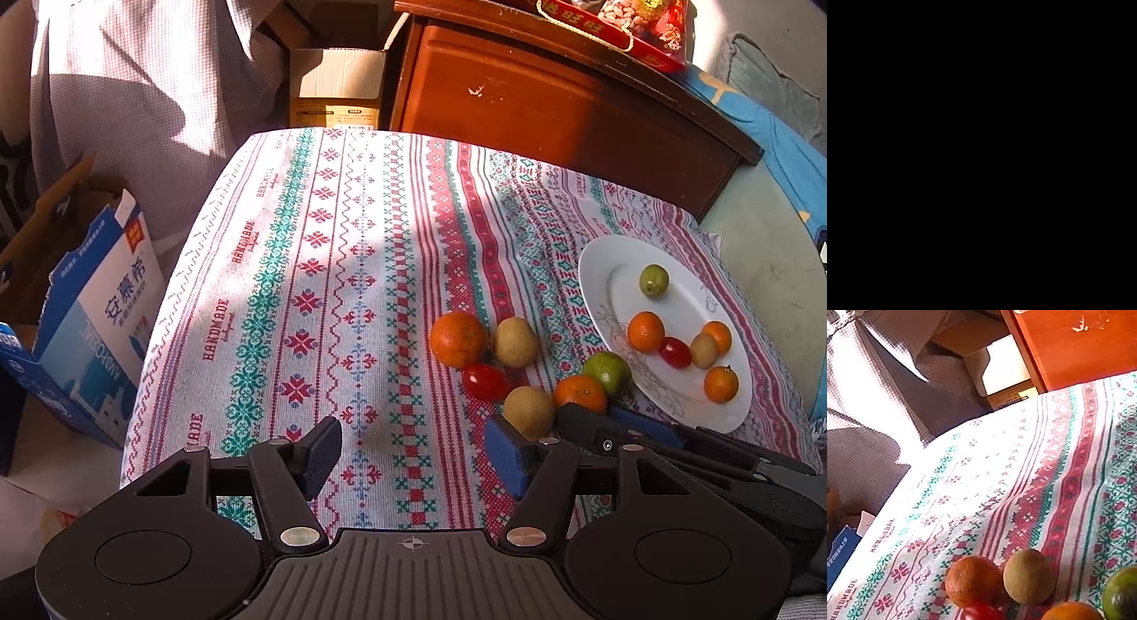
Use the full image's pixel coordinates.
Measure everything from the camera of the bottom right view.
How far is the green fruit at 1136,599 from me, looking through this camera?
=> 14.0 centimeters
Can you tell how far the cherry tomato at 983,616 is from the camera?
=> 19.4 centimeters
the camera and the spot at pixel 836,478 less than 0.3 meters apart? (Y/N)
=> N
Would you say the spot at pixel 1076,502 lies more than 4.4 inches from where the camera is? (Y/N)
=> Y
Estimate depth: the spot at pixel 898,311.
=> 57.0 centimeters
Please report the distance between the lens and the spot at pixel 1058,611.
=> 13.6 centimeters
